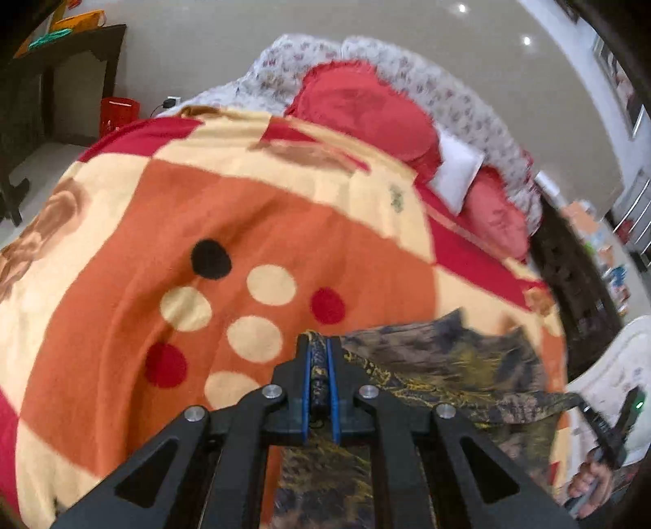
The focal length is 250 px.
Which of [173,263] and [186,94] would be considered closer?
[173,263]

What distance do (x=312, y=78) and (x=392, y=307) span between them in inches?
26.42

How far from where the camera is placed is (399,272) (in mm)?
218

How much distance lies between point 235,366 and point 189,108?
0.370m

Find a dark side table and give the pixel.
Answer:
[49,101]

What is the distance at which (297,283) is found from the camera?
185 mm

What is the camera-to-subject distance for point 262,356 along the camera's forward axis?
155 mm

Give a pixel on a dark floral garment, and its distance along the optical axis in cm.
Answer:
(455, 377), 19.7 cm

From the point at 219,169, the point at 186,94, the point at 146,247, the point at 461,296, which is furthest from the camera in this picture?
the point at 186,94

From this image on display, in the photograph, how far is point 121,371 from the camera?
97 millimetres

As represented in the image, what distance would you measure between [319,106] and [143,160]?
0.485 meters

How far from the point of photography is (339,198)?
0.233 m

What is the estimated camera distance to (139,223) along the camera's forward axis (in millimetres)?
158

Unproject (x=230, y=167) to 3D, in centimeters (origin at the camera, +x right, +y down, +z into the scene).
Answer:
(-8.0, -10.4, 20.9)

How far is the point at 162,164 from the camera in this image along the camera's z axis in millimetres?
184

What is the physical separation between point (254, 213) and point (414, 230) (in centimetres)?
17.8

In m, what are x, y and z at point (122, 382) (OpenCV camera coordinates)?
(-0.103, 0.056, 0.095)

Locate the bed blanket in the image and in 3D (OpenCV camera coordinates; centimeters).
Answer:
(244,227), at (-5.4, -3.8, 18.4)

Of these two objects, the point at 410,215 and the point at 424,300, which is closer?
the point at 424,300

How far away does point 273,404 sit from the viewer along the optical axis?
71mm
